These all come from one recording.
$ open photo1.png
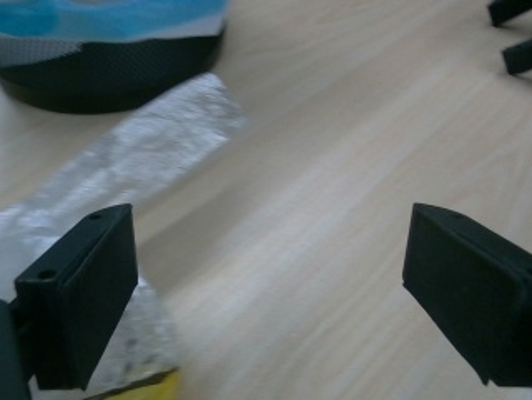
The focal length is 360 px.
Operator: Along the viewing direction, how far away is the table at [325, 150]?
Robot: 9 in
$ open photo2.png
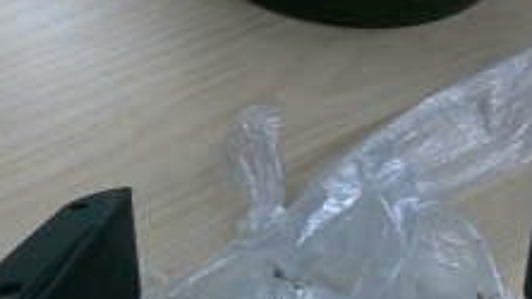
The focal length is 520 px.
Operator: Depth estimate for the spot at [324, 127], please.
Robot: 9 in
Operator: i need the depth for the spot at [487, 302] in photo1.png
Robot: 3 in
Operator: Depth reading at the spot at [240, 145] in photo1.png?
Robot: 9 in
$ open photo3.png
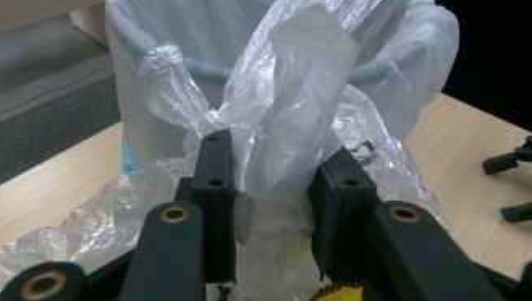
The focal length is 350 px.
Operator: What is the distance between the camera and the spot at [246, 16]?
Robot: 14 in
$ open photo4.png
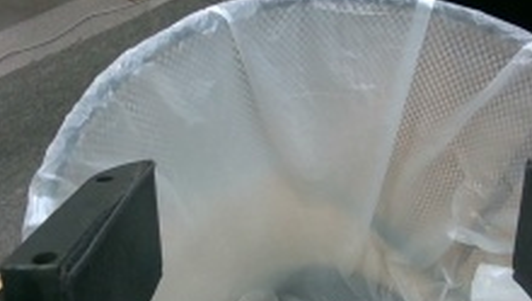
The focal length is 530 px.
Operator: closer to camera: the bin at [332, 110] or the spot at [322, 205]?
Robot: the bin at [332, 110]
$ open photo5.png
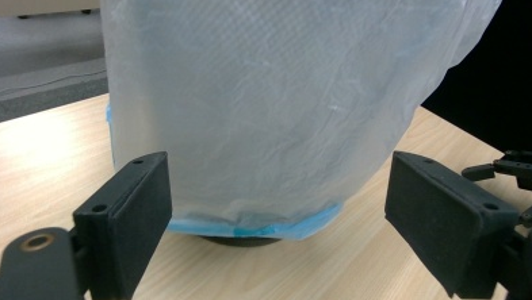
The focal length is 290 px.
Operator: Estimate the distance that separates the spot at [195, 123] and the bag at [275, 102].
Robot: 2 in
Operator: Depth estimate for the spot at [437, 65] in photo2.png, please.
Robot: 10 in
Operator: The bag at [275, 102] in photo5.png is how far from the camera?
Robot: 6 in
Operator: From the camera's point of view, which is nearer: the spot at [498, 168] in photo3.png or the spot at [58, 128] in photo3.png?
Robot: the spot at [498, 168] in photo3.png
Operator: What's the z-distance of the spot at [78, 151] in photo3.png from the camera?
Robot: 19 in
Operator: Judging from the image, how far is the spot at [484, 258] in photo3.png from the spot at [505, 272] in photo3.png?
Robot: 1 in
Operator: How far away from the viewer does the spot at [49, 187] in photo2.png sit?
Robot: 8 in
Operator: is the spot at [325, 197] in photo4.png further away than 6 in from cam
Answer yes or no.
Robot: yes
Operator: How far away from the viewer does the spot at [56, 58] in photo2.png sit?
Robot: 9 in
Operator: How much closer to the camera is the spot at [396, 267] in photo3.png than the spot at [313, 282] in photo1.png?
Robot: 5 in
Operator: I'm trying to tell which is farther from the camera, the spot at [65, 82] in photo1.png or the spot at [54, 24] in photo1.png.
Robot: the spot at [65, 82] in photo1.png
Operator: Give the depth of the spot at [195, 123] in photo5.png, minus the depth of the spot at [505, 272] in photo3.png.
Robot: -10 in
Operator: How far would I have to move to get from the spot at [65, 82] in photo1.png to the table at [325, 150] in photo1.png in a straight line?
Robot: 7 in
